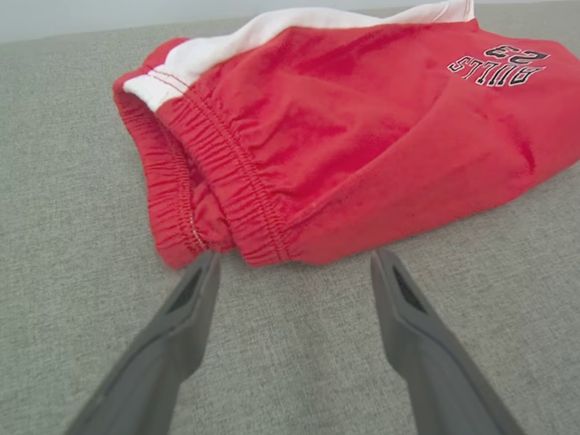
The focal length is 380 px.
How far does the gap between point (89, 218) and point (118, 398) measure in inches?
5.01

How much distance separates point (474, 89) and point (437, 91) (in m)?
0.027

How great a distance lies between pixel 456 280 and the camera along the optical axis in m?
0.168

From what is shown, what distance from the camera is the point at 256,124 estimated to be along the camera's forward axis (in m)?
0.151

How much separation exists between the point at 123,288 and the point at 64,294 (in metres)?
0.023

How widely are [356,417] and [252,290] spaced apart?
0.202 ft

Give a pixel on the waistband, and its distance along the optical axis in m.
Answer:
(230, 180), 0.142 m

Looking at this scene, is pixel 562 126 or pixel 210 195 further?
pixel 562 126

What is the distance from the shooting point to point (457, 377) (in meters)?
0.063

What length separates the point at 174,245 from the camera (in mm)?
147

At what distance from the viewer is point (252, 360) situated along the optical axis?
141 millimetres

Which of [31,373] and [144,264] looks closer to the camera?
[31,373]

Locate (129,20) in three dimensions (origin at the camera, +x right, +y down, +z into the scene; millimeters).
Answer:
(-188, -231, 445)

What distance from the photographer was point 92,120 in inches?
8.41

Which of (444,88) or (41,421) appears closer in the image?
(41,421)

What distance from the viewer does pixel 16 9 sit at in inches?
15.66

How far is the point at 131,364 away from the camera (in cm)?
7.0

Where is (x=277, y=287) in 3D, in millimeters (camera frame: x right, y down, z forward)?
(-5, 29, 158)
